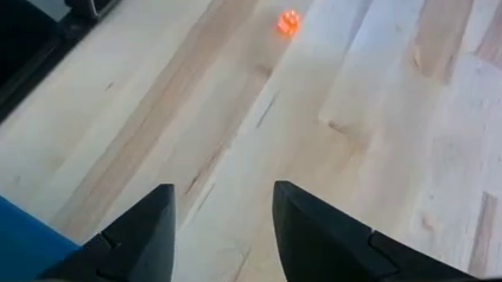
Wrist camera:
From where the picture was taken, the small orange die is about 0.33 metres away.
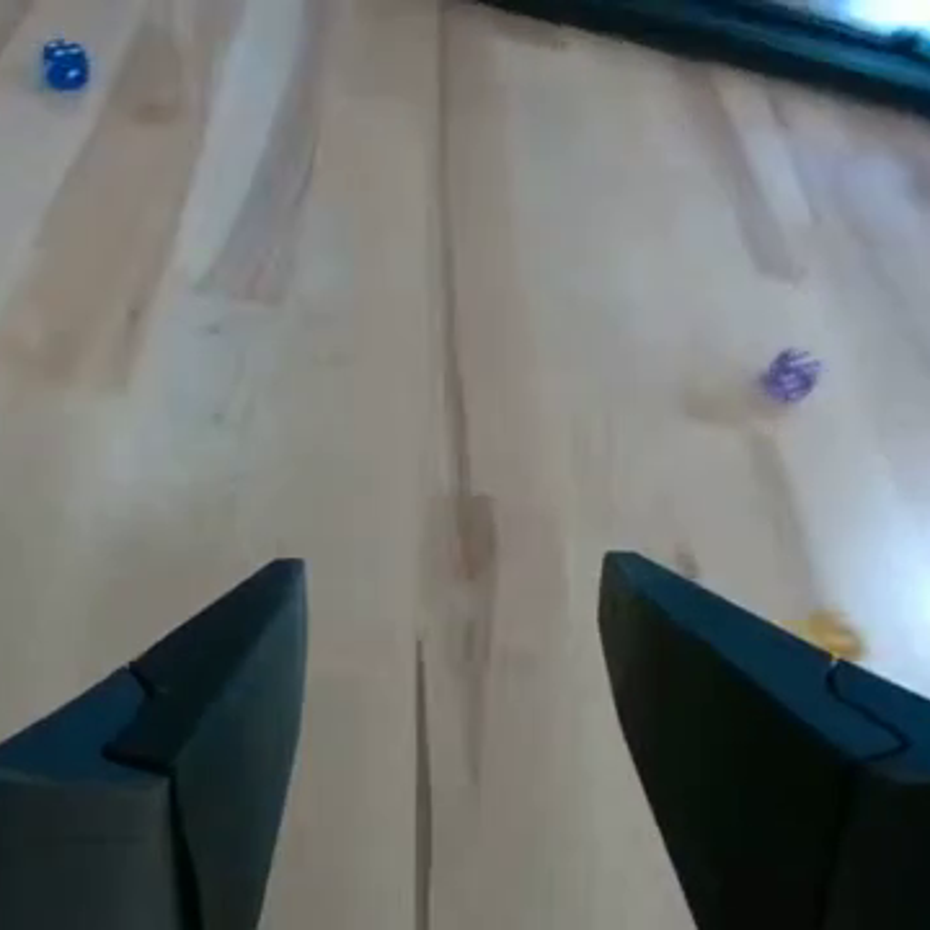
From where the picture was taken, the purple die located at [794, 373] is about 0.32 metres away.
